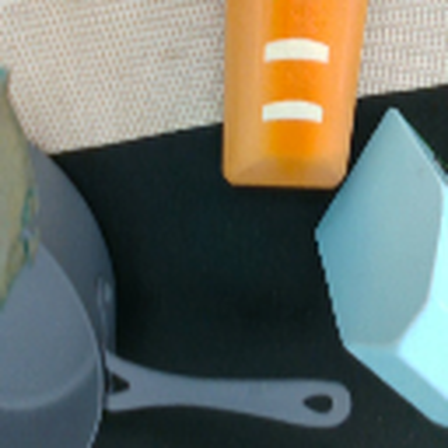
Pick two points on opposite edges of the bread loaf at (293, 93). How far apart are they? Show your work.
Physical size ≈ 4.6 cm
Opposite edges: (227, 91), (356, 95)
Size in the image = √((356 − 227)² + (95 − 91)²) = 129 px
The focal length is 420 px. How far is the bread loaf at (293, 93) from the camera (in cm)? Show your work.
Distance = focal length × physical size ÷ size in the image = 420 × 4.6 ÷ 129 = 15.0 cm
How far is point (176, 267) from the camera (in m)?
0.19
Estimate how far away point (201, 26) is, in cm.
15.9
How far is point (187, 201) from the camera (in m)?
0.18
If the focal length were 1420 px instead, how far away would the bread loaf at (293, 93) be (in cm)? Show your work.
Distance = focal length × physical size ÷ size in the image = 1420 × 4.6 ÷ 129 = 50.6 cm
